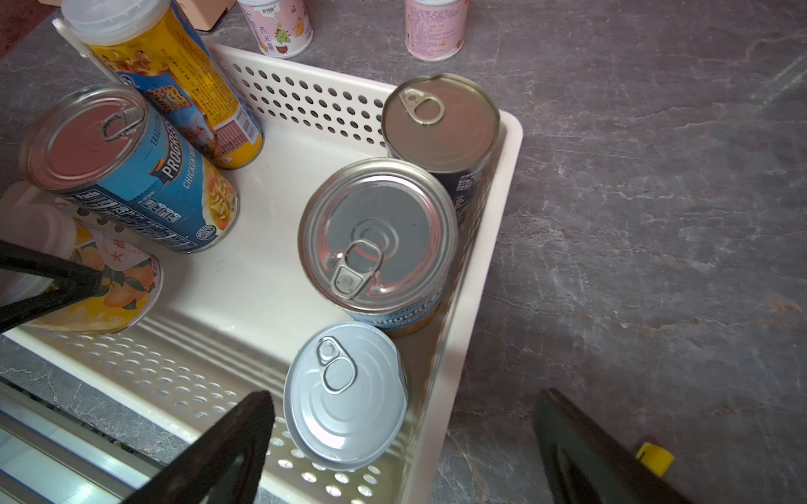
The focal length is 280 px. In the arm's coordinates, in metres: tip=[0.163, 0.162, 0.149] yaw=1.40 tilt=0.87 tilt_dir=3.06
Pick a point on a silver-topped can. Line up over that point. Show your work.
Silver-topped can: at (441, 114)
Where the gripper would land: (412, 395)
Gap right in the picture: about 0.022 m
Gap up in the picture: about 0.152 m
Picture right, in the arm's axes = (cos(yaw), sin(yaw)) = (cos(1.40), sin(1.40)) = (0.170, 0.985)
Picture up, in the arm's axes = (-sin(yaw), cos(yaw)) = (-0.985, 0.170)
Move = gap right * picture right + gap up * picture up = 0.022 * (0.170, 0.985) + 0.152 * (-0.985, 0.170) = (-0.146, 0.048) m
Goal = tip + move = (0.163, 0.162) + (-0.146, 0.048) = (0.017, 0.210) m
Distance to move = sqrt((-0.146)^2 + 0.048^2) = 0.154 m
Lined up already (within 0.02 m)? 0.154 >= 0.02, so no
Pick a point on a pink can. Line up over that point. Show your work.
Pink can: at (435, 18)
Where the gripper would land: (412, 395)
Gap right in the picture: about 0.027 m
Gap up in the picture: about 0.347 m
Picture right, in the arm's axes = (cos(yaw), sin(yaw)) = (cos(1.40), sin(1.40)) = (0.170, 0.985)
Picture up, in the arm's axes = (-sin(yaw), cos(yaw)) = (-0.985, 0.170)
Move = gap right * picture right + gap up * picture up = 0.027 * (0.170, 0.985) + 0.347 * (-0.985, 0.170) = (-0.337, 0.086) m
Goal = tip + move = (0.163, 0.162) + (-0.337, 0.086) = (-0.174, 0.248) m
Distance to move = sqrt((-0.337)^2 + 0.086^2) = 0.348 m
Lined up already (within 0.02 m)? 0.348 >= 0.02, so no
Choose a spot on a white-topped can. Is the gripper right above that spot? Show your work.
White-topped can: at (278, 22)
Where the gripper would land: (412, 395)
Gap right in the picture: about -0.158 m
Gap up in the picture: about 0.371 m
Picture right, in the arm's axes = (cos(yaw), sin(yaw)) = (cos(1.40), sin(1.40)) = (0.170, 0.985)
Picture up, in the arm's axes = (-sin(yaw), cos(yaw)) = (-0.985, 0.170)
Move = gap right * picture right + gap up * picture up = -0.158 * (0.170, 0.985) + 0.371 * (-0.985, 0.170) = (-0.392, -0.093) m
Goal = tip + move = (0.163, 0.162) + (-0.392, -0.093) = (-0.229, 0.069) m
Distance to move = sqrt((-0.392)^2 + (-0.093)^2) = 0.403 m
Lined up (within 0.02 m)? 0.403 >= 0.02, so no
